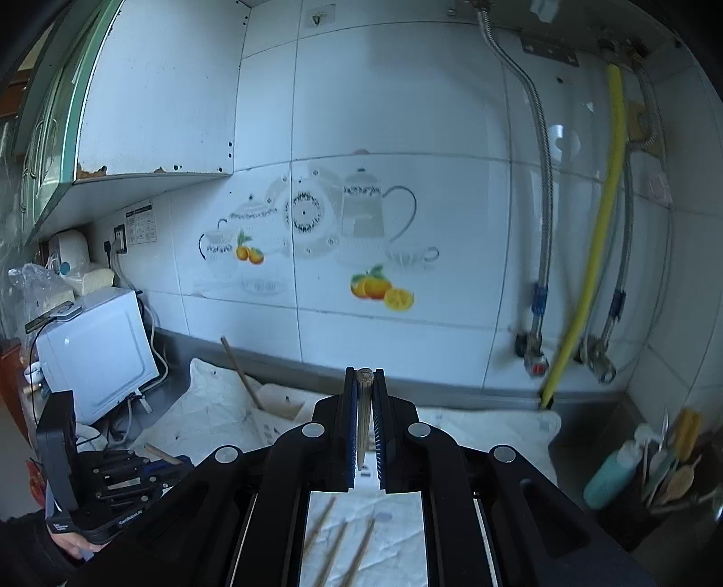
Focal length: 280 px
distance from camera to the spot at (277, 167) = 40.0 cm
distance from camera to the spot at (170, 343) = 62.8 cm
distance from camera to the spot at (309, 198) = 40.5 cm
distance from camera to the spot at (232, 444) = 43.1 cm
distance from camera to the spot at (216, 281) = 51.4 cm
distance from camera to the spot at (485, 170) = 32.0 cm
